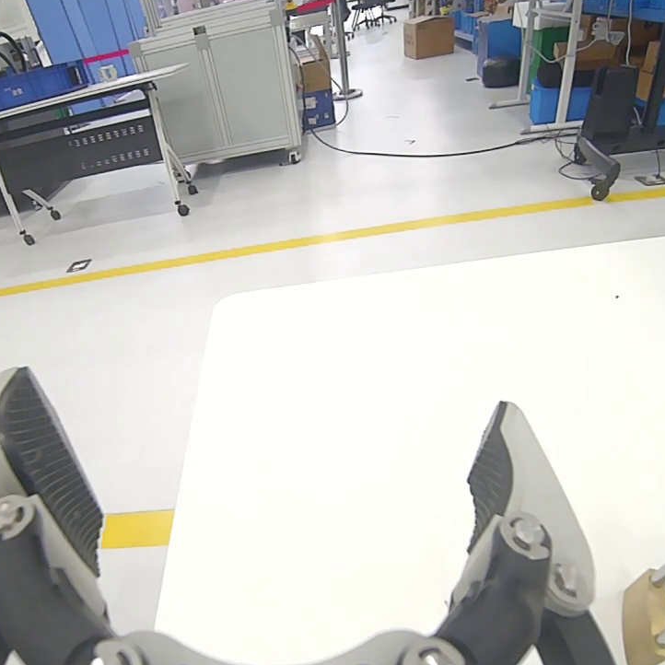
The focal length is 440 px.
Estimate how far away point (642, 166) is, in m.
2.045
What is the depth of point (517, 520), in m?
0.086
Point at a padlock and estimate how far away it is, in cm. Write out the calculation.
Location: (656, 617)
Endpoints: (659, 568), (659, 664)
Span in pixels = 664 - 568 = 96 px
Real span ≈ 4.6 cm
Depth = focal length * real span / span in pixels = 440 * 4.6 / 96 = 21.1 cm
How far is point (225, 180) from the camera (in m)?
2.865
